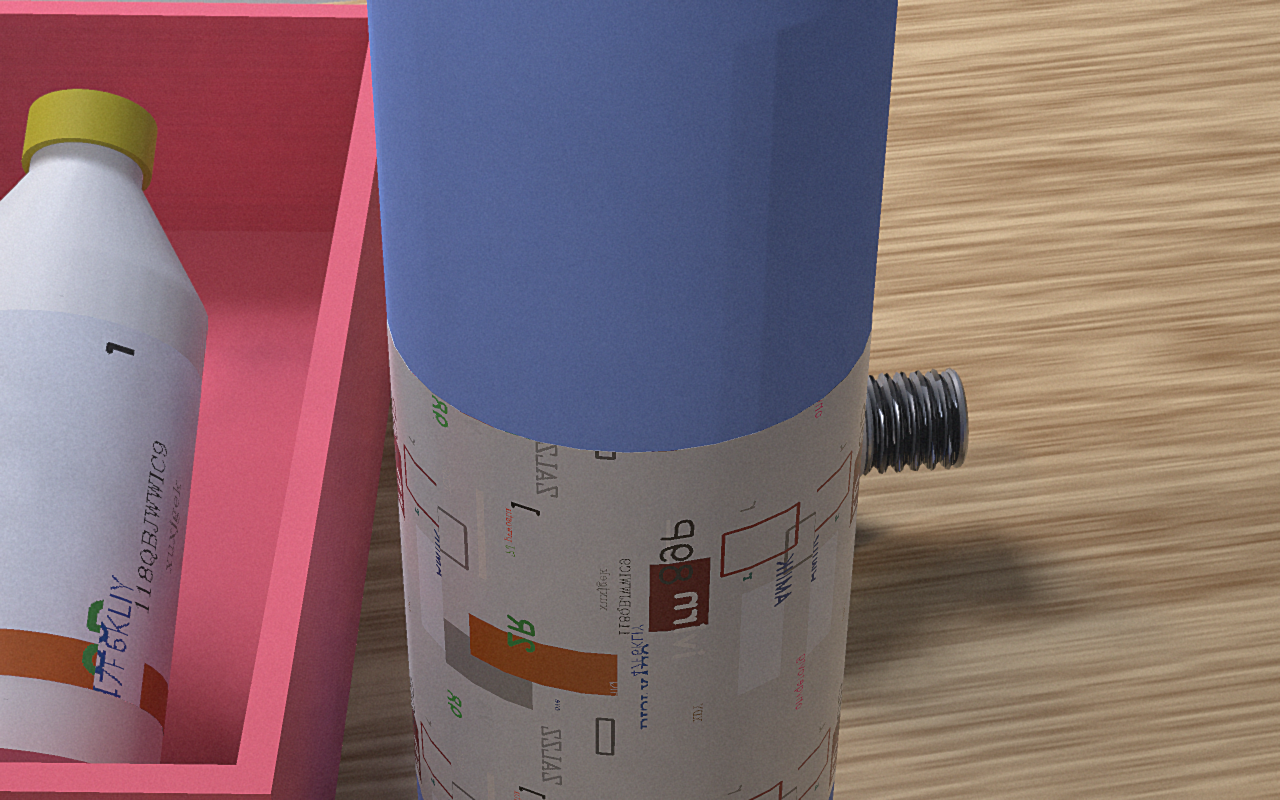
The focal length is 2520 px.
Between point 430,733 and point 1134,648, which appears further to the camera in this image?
point 1134,648

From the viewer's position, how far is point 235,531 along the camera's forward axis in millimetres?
636

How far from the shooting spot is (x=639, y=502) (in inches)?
16.86

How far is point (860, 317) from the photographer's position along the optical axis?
43.7 cm

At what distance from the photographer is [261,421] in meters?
0.672

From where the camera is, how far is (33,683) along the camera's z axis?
50.6cm

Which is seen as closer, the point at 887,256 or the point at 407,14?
the point at 407,14

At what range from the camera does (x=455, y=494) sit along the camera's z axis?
0.443 metres

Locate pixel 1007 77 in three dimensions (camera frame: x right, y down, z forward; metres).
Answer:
(0.120, -0.106, 0.823)

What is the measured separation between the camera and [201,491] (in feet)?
2.128

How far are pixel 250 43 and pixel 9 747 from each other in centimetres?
26.6

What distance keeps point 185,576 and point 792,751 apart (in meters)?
0.199

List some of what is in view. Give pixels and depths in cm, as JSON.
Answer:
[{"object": "bottle", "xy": [91, 438], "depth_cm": 53.1}]

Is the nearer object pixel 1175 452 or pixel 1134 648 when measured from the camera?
pixel 1134 648

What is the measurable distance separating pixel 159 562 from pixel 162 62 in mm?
217

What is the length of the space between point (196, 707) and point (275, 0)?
2232mm

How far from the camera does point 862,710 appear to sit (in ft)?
1.944

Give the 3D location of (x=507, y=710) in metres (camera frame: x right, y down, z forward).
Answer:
(-0.025, 0.058, 0.467)
